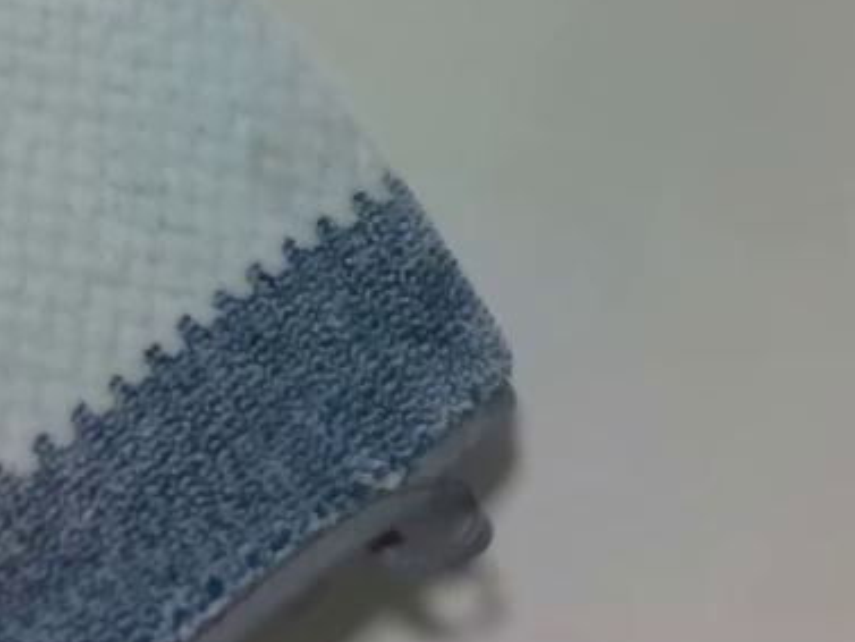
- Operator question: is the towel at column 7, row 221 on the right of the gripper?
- No.
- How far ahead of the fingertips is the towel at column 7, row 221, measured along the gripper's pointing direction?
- Approx. 13.6 cm.
